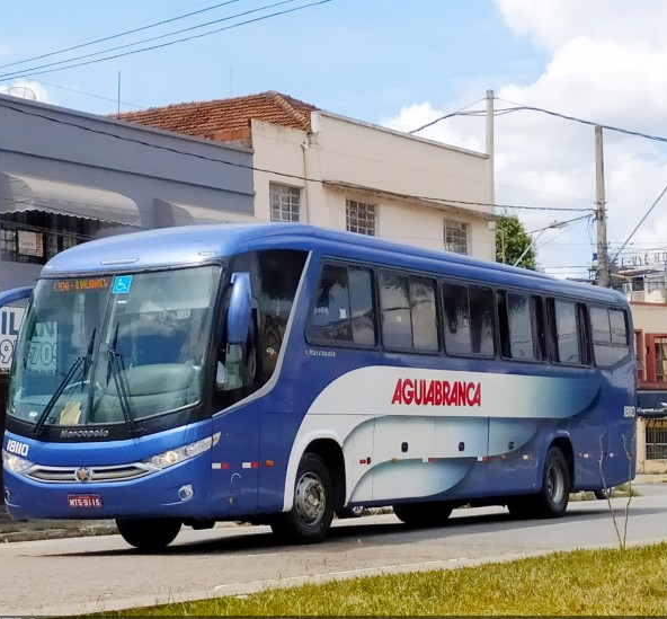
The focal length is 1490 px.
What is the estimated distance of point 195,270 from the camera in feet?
51.4

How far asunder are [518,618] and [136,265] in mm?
7623

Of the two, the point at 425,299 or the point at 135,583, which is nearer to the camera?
the point at 135,583

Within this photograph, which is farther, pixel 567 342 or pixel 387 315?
pixel 567 342

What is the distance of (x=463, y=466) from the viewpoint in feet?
64.8

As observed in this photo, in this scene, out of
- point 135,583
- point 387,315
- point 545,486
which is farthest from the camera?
point 545,486

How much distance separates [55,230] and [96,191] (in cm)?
107

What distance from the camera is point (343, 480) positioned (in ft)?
56.6

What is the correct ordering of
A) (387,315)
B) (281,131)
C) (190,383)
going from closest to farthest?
(190,383) → (387,315) → (281,131)

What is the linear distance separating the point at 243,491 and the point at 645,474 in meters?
37.5

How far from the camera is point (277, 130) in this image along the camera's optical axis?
3459 cm

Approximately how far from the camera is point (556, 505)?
22554 millimetres

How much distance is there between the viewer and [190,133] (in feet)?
123

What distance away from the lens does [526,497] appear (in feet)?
72.8

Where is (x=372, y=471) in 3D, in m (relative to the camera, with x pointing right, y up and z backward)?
(0.46, -1.94, -17.79)

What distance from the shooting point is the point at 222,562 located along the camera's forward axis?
14.7 metres

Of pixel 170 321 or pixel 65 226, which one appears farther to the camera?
pixel 65 226

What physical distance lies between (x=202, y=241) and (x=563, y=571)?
563cm

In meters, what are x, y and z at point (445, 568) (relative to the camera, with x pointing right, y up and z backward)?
(0.96, -2.23, -12.79)

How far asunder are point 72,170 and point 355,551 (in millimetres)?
14673

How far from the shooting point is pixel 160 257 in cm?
1590

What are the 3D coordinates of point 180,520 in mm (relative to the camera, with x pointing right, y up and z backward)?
(-1644, -2268, -16025)

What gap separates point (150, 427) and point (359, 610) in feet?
18.2
